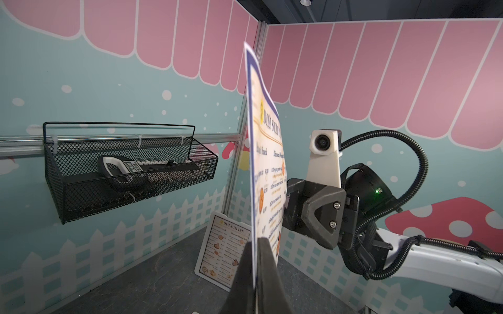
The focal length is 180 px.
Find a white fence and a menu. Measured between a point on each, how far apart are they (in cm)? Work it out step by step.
White fence: at (48, 279), depth ≈ 45.3 cm
Menu: at (228, 233), depth ≈ 61.6 cm
Difference across the image ≈ 44.1 cm
Depth difference = 61.6 − 45.3 = 16.3 cm
Distance = √(difference across the image² + depth difference²) = √(44.1² + 16.3²) = 47.0 cm
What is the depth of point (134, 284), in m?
0.553
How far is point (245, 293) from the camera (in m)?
0.062
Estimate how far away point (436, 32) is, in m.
0.511
